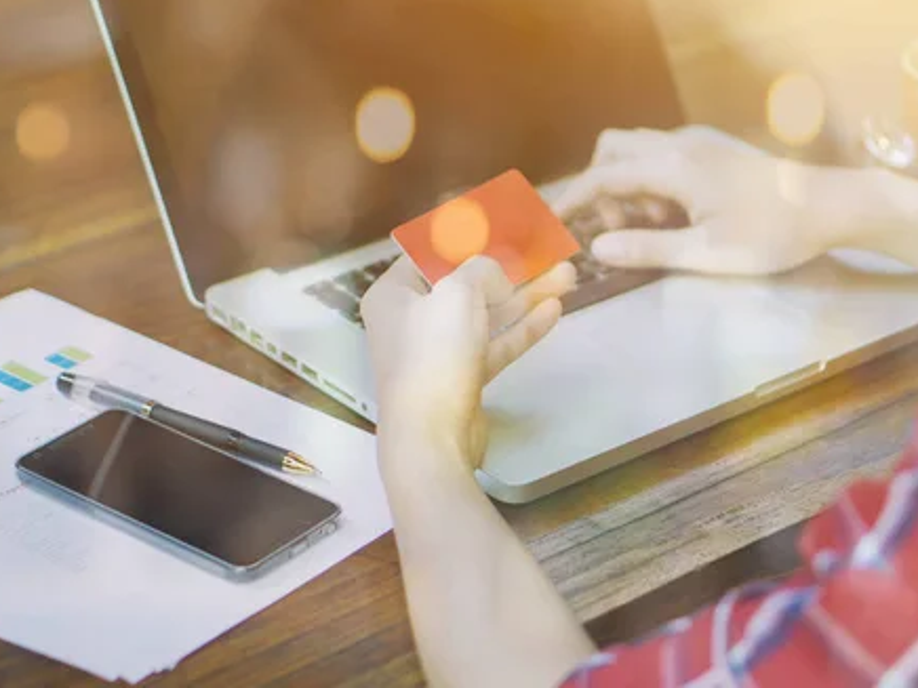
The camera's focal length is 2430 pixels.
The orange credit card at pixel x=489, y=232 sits 106.7 cm from the camera.
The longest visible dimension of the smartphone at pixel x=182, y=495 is 12.8 cm.
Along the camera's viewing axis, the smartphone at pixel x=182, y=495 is 97.5 cm out.
